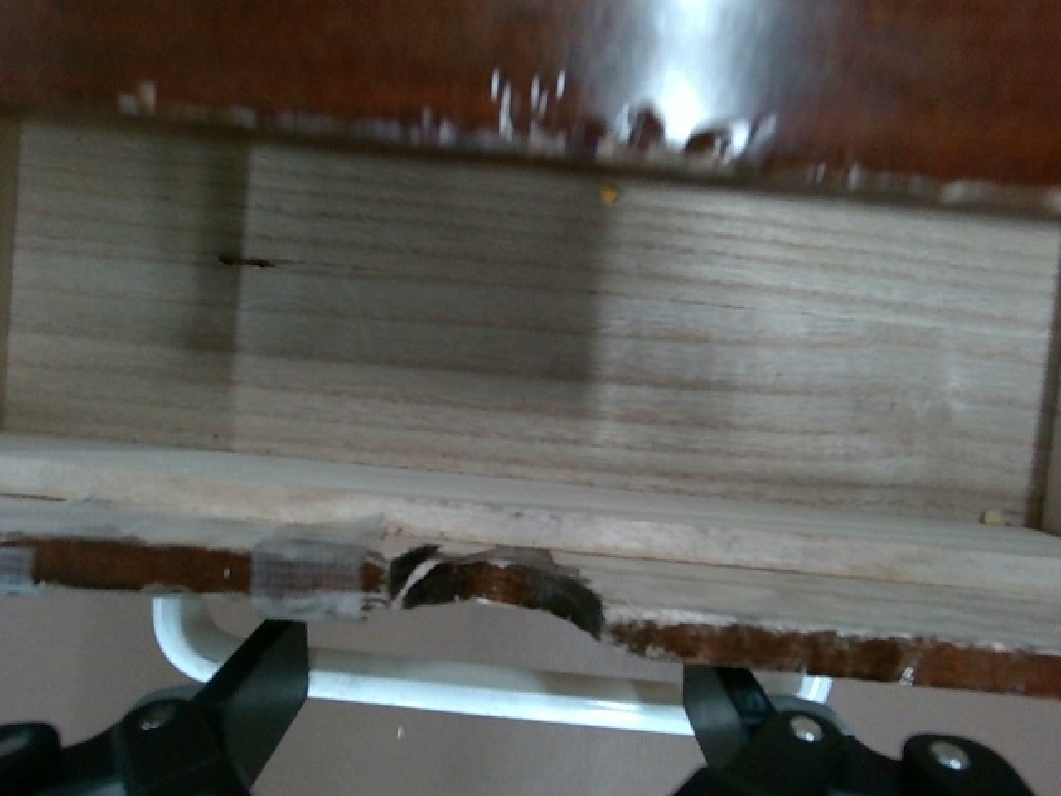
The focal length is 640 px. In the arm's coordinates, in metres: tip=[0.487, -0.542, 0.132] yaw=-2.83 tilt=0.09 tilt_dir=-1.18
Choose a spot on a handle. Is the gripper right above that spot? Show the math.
Handle: pixel (496, 689)
Going straight down, the gripper lands at: (496, 640)
Offset right in the picture ≈ 0.000 m
Offset up in the picture ≈ -0.009 m
Picture right, in the arm's axes = (cos(yaw), sin(yaw)) = (cos(-2.83), sin(-2.83)) = (-0.952, -0.307)
Picture up, in the arm's axes = (-sin(yaw), cos(yaw)) = (0.307, -0.952)
Move = offset right × picture right + offset up × picture up = 0.000 × (-0.952, -0.307) + (-0.009) × (0.307, -0.952) = (-0.003, 0.009) m
Target = tip + move = (0.487, -0.542) + (-0.003, 0.009) = (0.484, -0.533) m
Distance to move = √((-0.003)² + 0.009²) = 0.009 m
Lined up (within 0.02 m)? 0.009 < 0.02, so yes
